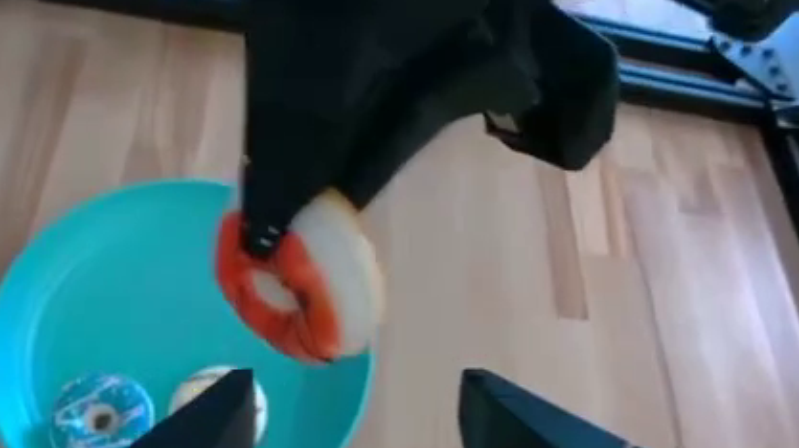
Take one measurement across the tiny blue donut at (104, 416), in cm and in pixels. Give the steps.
Actual size ≈ 4.8 cm
Opposite edges: (52, 445), (140, 387)
Size in the image = √((140 - 52)² + (445 - 387)²) = 105 px
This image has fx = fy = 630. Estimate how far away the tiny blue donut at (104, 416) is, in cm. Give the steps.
Distance = focal length · actual size / size in the image = 630 · 4.8 / 105 = 28.8 cm
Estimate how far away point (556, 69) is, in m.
0.174
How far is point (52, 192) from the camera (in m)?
0.376
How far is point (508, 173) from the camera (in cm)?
44.3
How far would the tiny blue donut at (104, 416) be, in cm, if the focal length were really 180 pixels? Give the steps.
Distance = focal length · actual size / size in the image = 180 · 4.8 / 105 = 8.2 cm
